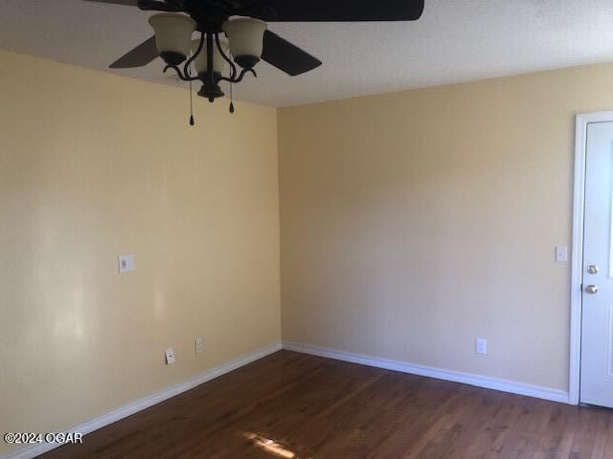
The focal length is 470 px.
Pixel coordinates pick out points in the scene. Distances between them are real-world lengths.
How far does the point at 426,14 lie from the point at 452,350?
2.63 meters

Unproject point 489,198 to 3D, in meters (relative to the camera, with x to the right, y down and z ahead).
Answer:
(1.39, -0.24, 3.58)

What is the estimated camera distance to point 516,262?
3506mm

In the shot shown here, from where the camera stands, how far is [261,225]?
4.55m

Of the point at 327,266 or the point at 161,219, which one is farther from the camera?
the point at 327,266

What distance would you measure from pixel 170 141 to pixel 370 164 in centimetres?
169

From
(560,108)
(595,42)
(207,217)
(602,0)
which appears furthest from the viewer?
(207,217)

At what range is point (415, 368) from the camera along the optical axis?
13.2 feet

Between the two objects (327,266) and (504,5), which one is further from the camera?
(327,266)

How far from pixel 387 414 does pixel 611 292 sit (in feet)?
5.71

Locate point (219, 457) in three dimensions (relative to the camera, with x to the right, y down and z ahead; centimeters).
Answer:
(-51, 135, 278)

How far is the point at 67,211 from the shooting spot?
296 cm

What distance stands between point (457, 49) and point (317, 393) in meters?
2.63

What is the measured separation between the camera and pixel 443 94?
373 cm

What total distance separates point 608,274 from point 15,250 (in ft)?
12.4

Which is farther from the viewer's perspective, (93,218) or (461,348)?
(461,348)

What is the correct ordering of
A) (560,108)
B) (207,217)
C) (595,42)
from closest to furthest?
(595,42)
(560,108)
(207,217)

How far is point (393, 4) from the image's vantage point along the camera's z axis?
144 centimetres

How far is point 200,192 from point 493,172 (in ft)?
7.54

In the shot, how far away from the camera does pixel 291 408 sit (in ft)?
11.2

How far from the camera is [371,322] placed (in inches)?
166

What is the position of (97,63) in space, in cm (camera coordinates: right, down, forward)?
(-131, -104, 294)

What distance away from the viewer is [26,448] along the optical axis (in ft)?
9.11
